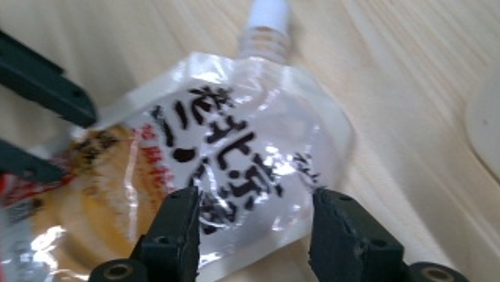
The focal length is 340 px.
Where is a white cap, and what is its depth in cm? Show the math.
Position in the image: (263, 18)
Edges: (249, 18), (288, 18)
Size in the image = 288 − 249 = 39 px
Actual size ≈ 1.6 cm
Depth = focal length × actual size / size in the image = 340 × 1.6 / 39 = 13.9 cm
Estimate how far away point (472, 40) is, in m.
0.136
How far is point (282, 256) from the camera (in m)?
0.130
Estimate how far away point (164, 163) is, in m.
0.138
